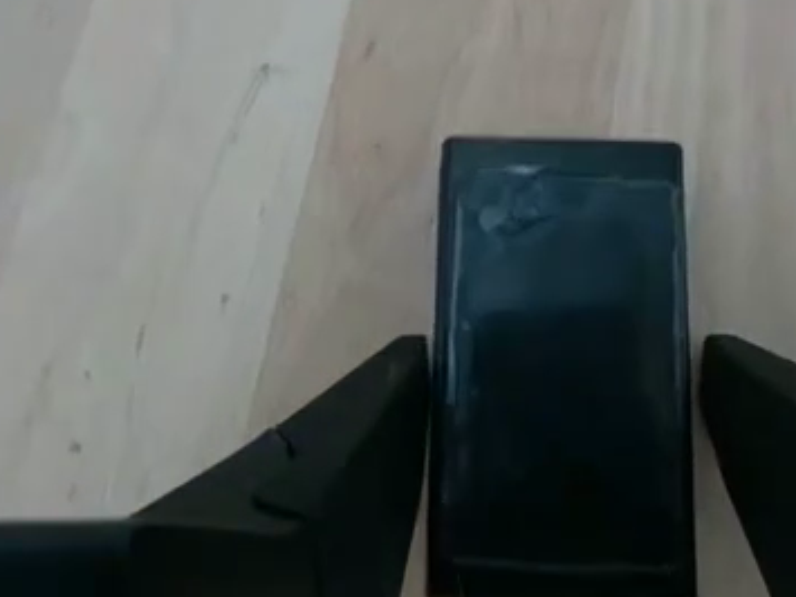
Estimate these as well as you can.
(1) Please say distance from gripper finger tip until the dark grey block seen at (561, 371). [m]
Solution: 0.016
